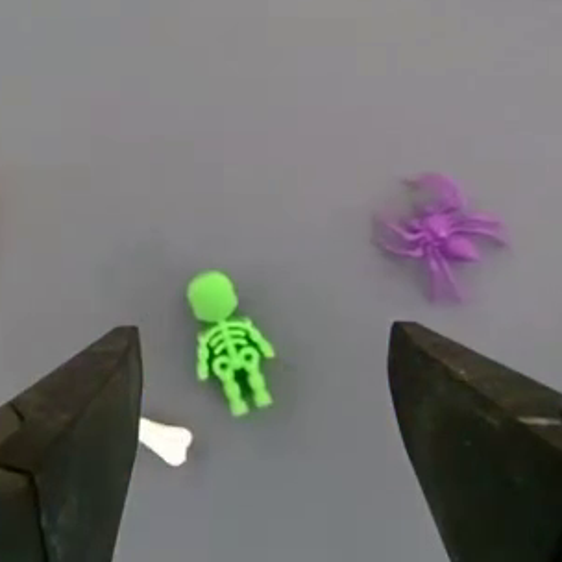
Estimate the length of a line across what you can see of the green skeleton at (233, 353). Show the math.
Physical size ≈ 3.4 cm
Edges: (222, 272), (242, 415)
Apparent size = √((242 − 222)² + (415 − 272)²) = 144 px
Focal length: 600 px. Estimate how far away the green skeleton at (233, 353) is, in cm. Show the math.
Distance = focal length × physical size / apparent size = 600 × 3.4 / 144 = 14.2 cm
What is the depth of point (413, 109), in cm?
15.4
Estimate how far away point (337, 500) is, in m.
0.150
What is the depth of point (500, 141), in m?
0.154
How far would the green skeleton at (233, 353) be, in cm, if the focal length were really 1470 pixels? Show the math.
Distance = focal length × physical size / apparent size = 1470 × 3.4 / 144 = 34.7 cm
